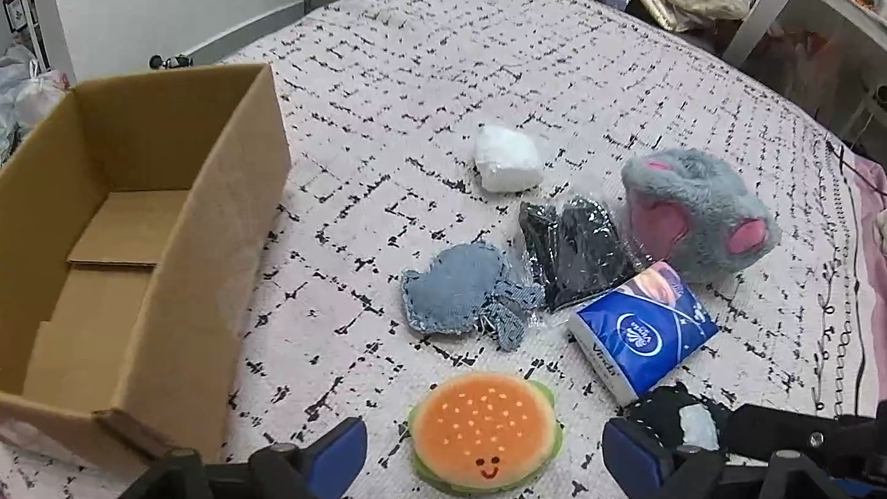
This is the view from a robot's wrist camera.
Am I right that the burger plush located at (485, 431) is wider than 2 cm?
yep
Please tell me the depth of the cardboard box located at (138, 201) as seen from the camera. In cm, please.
about 23.4 cm
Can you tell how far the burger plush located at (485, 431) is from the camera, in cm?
about 17.3 cm
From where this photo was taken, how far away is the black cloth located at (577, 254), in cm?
about 23.9 cm
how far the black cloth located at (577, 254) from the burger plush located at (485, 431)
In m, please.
about 0.113 m
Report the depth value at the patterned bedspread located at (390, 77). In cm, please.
about 35.8 cm
